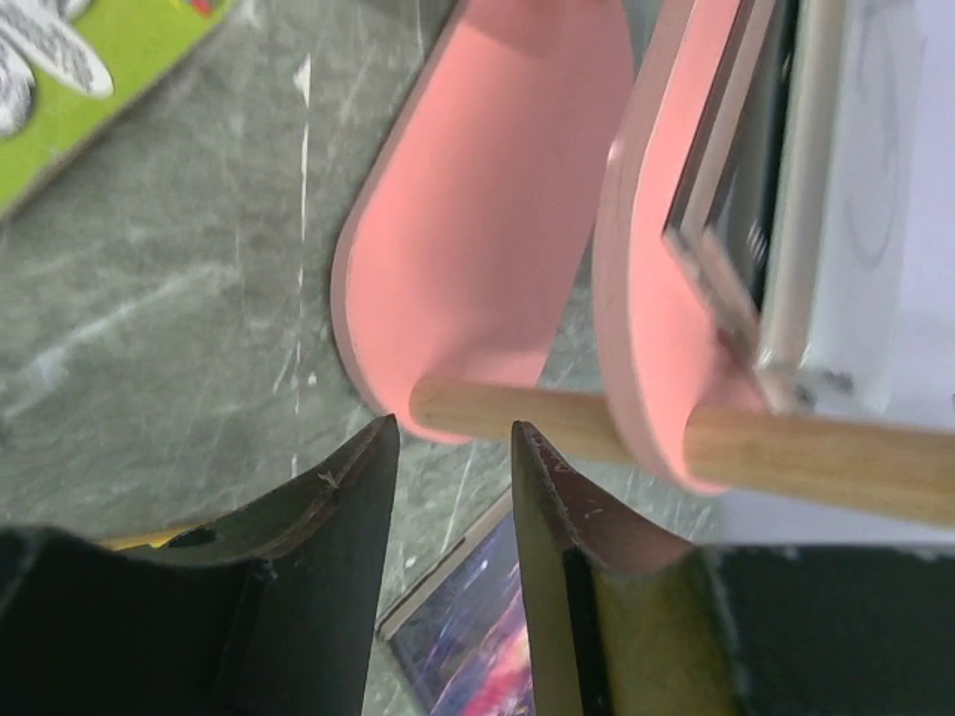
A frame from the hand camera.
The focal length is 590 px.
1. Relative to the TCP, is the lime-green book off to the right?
no
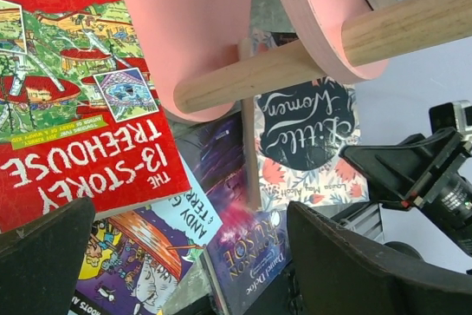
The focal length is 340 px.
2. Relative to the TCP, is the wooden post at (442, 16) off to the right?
yes
